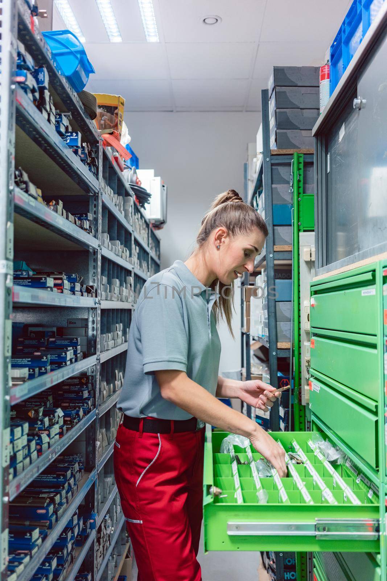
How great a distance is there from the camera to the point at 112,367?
283cm

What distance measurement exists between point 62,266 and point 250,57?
3.37m

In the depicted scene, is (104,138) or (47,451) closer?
(47,451)

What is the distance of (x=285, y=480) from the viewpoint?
131 centimetres

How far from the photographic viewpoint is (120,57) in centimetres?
442

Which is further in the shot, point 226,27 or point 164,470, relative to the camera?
point 226,27

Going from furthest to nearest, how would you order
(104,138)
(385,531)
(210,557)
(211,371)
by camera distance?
(210,557) > (104,138) > (211,371) > (385,531)

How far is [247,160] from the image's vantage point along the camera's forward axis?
564 centimetres

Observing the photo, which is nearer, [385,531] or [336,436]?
[385,531]

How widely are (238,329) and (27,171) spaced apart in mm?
4383

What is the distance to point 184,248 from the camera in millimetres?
5820

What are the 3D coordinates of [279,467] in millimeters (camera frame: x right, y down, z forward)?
(256, 531, 1347)

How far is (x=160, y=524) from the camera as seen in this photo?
147 cm

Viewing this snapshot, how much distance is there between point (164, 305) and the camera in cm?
144

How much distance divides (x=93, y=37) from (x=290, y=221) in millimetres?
2701

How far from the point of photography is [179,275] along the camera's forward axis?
161cm

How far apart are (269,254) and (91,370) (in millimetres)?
1333

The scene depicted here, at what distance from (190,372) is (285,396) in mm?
1384

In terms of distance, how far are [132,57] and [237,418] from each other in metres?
4.10

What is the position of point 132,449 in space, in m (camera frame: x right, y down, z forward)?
(-0.21, 0.55, 1.57)

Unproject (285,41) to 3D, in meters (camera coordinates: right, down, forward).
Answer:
(0.85, -2.29, 4.14)

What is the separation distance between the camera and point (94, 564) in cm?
200

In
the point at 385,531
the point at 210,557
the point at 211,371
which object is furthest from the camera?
the point at 210,557
